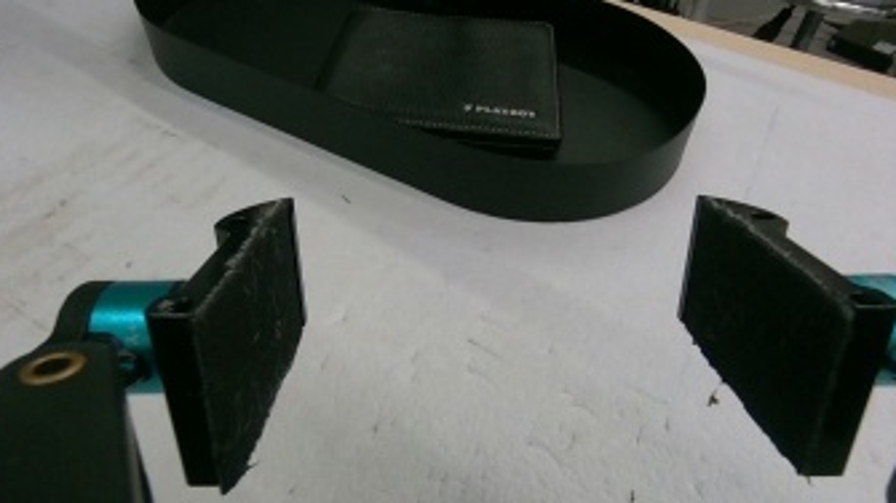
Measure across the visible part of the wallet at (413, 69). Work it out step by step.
True size ≈ 10.9 cm
Edge pixels: (330, 60), (558, 85)
Apparent size = √((558 − 330)² + (85 − 60)²) = 229 px
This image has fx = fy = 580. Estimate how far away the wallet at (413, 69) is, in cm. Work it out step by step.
Distance from the camera = focal length × true size ÷ apparent size = 580 × 10.9 ÷ 229 = 27.6 cm
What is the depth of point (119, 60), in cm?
30.3
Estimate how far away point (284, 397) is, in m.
0.17
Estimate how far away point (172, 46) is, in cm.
26.8
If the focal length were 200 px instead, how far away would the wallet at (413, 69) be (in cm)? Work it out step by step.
Distance from the camera = focal length × true size ÷ apparent size = 200 × 10.9 ÷ 229 = 9.5 cm
